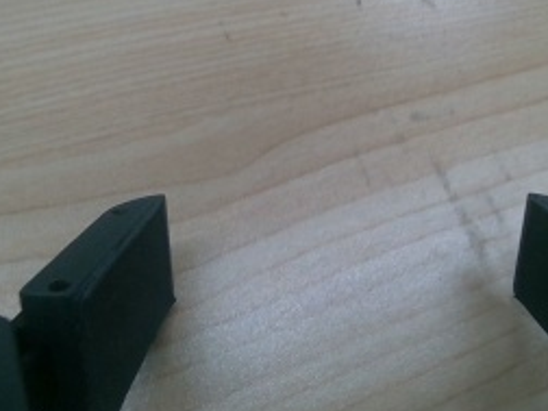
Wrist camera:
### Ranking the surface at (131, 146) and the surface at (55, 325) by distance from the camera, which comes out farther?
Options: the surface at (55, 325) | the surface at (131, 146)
the surface at (131, 146)

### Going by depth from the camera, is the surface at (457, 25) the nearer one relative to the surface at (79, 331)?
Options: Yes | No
No

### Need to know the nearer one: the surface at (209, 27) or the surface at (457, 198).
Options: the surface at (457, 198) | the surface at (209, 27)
the surface at (457, 198)

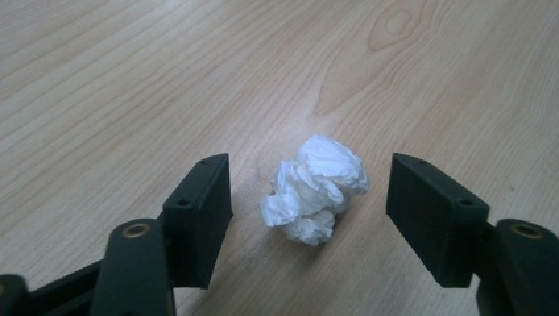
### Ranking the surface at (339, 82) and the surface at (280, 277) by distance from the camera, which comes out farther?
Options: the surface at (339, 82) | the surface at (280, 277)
the surface at (339, 82)

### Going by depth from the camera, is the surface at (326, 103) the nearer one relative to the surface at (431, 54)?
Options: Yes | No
Yes

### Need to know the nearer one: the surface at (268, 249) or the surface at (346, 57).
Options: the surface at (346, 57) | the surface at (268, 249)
the surface at (268, 249)

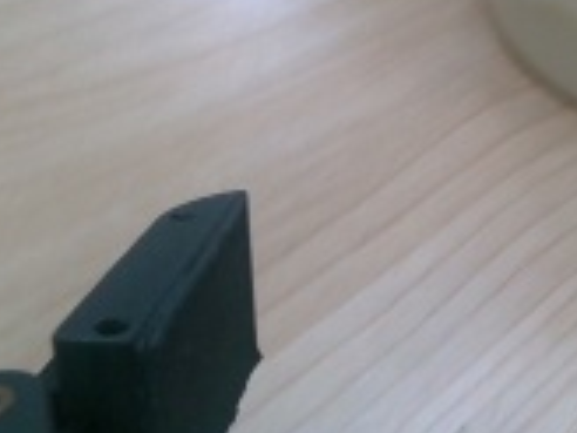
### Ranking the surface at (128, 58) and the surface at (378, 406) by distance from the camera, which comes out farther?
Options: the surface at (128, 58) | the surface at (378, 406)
the surface at (128, 58)

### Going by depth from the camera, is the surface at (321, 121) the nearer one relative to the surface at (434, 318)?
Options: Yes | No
No

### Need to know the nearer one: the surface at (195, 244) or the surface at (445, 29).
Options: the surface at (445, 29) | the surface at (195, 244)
the surface at (195, 244)

